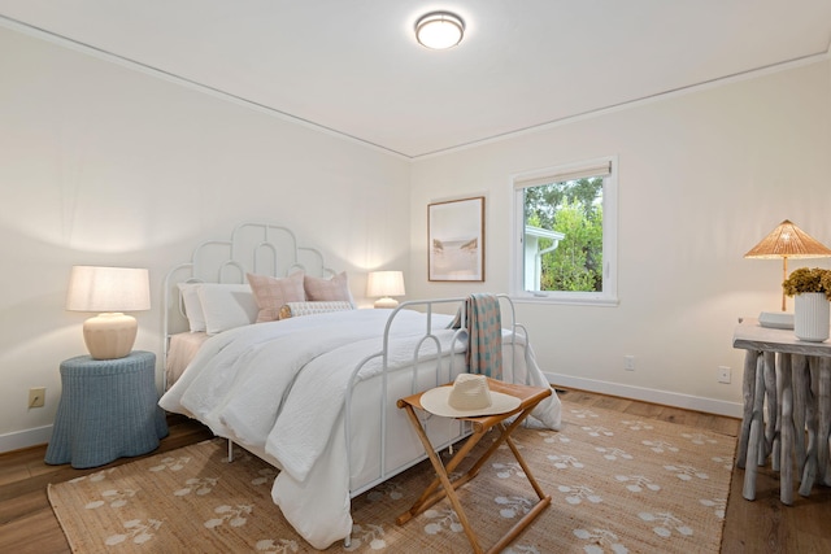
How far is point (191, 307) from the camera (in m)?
2.895
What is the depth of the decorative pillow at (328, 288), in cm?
325.4
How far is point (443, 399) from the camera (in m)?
1.570
